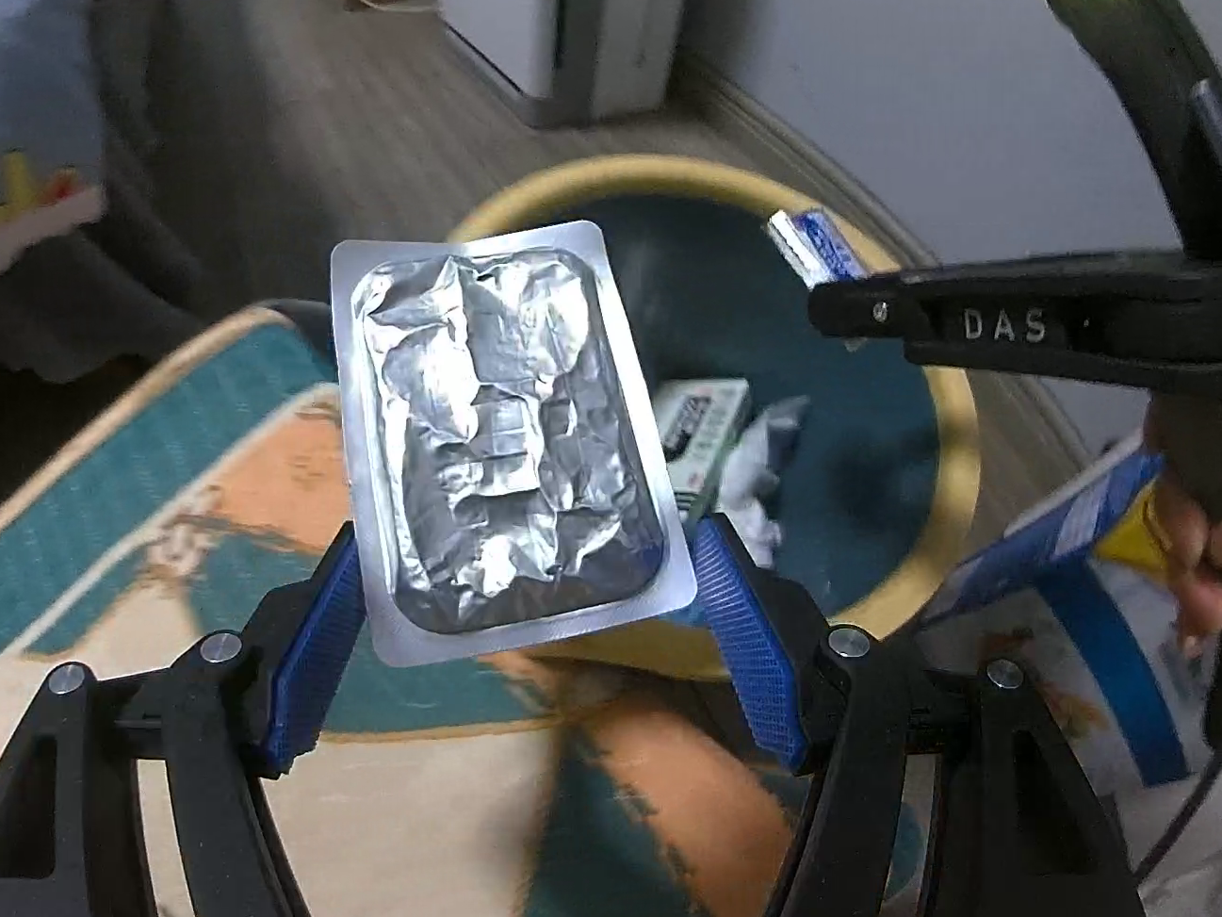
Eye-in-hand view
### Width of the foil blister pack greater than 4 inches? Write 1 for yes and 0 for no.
0

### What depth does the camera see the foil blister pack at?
Somewhere near 4.4 inches.

